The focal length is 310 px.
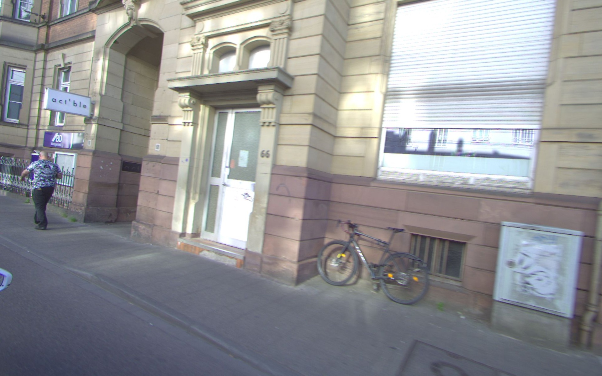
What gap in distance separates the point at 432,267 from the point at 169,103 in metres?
6.01

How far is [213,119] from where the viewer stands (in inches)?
247

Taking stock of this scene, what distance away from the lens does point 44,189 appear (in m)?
6.92

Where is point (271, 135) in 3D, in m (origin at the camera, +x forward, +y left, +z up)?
(5.11, 0.51, 0.96)

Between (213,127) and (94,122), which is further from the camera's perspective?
(94,122)

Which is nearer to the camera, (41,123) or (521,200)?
(521,200)

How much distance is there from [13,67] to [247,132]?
12.6 metres

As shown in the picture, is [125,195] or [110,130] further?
[125,195]

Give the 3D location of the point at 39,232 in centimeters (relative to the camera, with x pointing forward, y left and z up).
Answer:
(687, 585, -77)

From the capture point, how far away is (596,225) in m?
3.75

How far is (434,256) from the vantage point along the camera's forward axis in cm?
486

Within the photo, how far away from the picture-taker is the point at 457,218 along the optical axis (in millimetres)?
4495

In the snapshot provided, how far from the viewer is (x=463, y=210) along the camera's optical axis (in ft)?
14.6

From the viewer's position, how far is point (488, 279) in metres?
4.26

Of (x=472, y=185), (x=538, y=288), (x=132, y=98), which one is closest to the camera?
(x=538, y=288)

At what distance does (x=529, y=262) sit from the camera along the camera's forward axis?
375 centimetres

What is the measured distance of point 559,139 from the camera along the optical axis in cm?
400

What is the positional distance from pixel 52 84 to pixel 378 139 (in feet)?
42.2

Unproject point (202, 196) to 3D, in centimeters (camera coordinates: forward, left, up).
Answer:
(631, 204, -1)

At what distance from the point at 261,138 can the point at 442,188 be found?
3.03 m

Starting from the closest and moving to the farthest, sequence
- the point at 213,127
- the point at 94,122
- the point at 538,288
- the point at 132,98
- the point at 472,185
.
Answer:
the point at 538,288, the point at 472,185, the point at 213,127, the point at 94,122, the point at 132,98

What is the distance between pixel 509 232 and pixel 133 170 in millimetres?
9288

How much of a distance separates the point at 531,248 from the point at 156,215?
6497 millimetres
